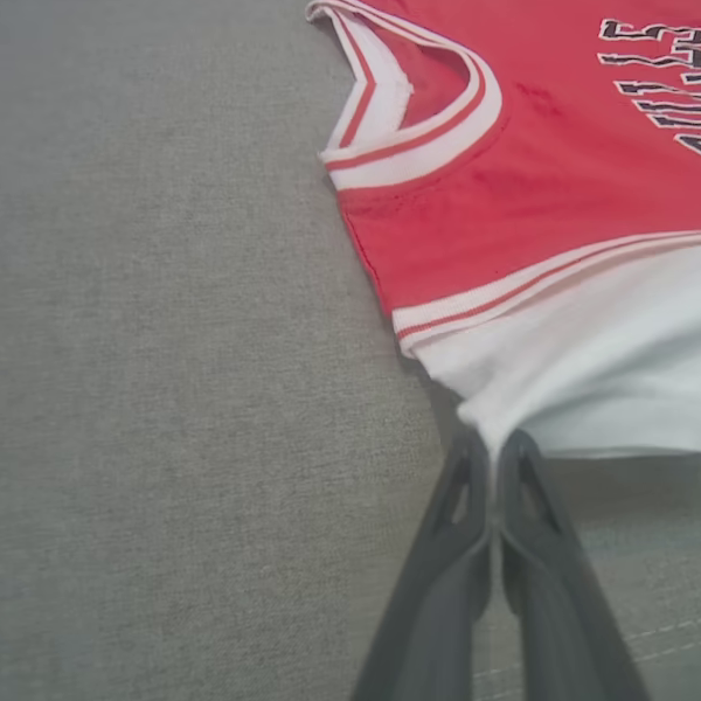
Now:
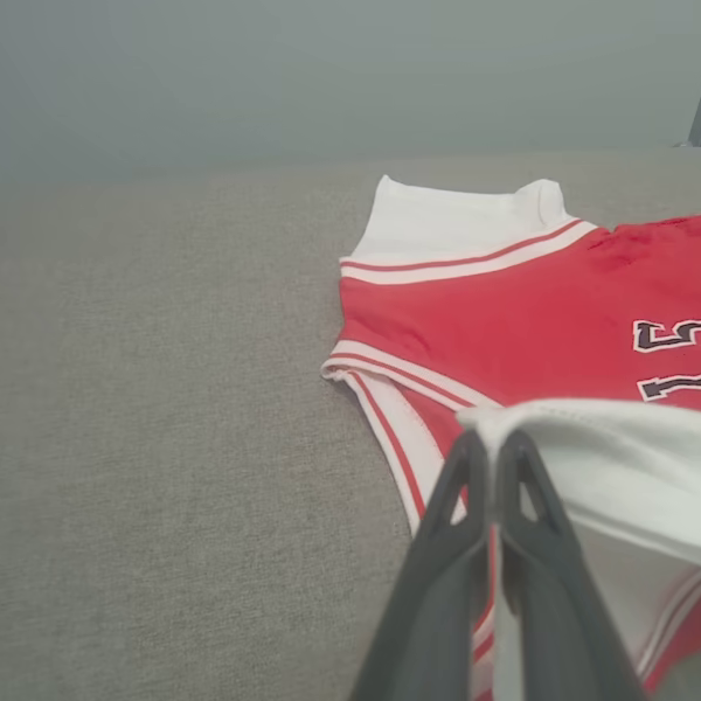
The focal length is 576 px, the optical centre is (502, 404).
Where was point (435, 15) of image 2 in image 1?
out of view
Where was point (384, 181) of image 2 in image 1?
out of view
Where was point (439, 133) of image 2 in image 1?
out of view
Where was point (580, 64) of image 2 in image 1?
out of view
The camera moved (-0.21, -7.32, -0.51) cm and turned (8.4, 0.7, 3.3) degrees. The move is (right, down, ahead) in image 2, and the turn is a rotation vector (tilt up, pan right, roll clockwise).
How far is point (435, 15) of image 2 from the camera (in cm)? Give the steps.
Same point in image 1: out of view, so can't triangulate
Estimated depth ~ 62.7 cm
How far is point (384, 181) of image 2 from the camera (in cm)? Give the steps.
Same point in image 1: out of view, so can't triangulate
Estimated depth ~ 39.0 cm
